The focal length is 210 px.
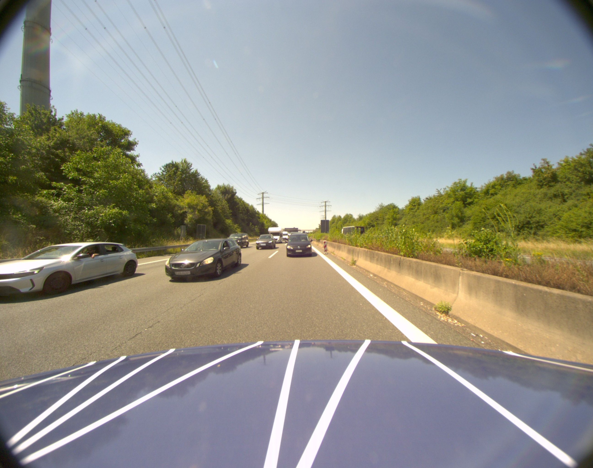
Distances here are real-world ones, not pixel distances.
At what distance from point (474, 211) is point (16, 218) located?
4698cm

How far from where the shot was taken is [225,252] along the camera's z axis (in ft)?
28.0

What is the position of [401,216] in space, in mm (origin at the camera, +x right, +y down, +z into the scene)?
(28787, -5466, 57720)

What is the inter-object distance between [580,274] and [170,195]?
37.2m

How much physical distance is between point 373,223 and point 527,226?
171 ft

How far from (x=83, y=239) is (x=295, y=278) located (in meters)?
19.3

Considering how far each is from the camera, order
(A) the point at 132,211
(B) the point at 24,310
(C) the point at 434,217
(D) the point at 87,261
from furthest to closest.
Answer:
(C) the point at 434,217
(A) the point at 132,211
(D) the point at 87,261
(B) the point at 24,310

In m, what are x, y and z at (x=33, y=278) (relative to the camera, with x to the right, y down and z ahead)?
(-7.01, 1.12, 5.52)

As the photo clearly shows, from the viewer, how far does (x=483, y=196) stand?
4049 cm

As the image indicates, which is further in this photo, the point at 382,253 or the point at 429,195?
the point at 429,195

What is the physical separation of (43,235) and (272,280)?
56.5 feet

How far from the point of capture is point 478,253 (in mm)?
5030

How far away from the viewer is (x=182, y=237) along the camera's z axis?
28569 millimetres

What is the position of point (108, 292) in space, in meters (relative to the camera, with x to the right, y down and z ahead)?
(-5.93, 1.76, 6.52)

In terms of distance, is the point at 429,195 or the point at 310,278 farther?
the point at 429,195

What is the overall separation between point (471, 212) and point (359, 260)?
33175mm

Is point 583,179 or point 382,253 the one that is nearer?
point 382,253

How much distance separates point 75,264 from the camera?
21.3 feet

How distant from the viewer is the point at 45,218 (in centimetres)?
1539

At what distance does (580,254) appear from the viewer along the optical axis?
1547 cm

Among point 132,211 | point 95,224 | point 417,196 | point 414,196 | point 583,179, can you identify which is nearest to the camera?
point 95,224

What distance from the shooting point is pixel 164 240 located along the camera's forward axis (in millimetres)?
25033

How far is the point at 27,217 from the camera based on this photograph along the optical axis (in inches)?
556
